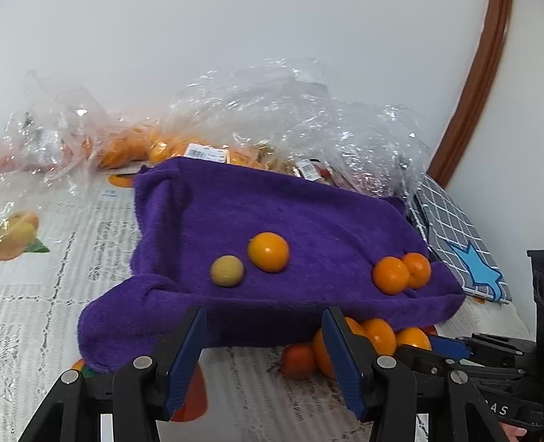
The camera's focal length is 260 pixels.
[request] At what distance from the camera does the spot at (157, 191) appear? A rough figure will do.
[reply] Approximately 22 cm
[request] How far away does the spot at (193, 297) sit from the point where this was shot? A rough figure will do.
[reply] Approximately 13 cm
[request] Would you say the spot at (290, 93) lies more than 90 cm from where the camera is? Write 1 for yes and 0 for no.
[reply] 0
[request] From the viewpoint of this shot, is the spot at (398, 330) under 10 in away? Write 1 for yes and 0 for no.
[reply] 1
